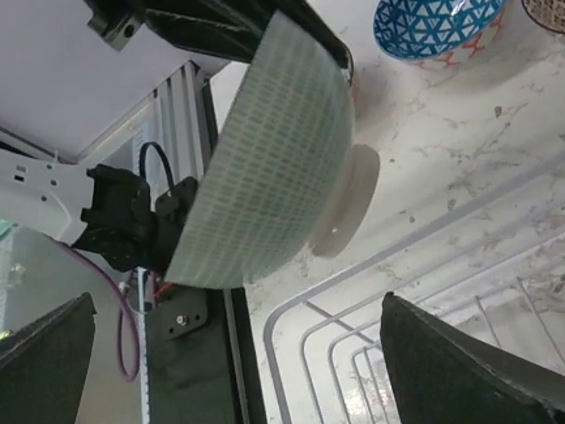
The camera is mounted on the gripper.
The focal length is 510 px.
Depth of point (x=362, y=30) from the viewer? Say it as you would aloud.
Fifty-six centimetres.
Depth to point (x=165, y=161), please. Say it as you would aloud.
Sixty-seven centimetres.
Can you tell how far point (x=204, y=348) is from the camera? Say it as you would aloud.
Fifty-two centimetres.
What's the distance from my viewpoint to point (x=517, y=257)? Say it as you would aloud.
Thirty-eight centimetres.
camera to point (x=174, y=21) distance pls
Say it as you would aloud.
Twenty-two centimetres.
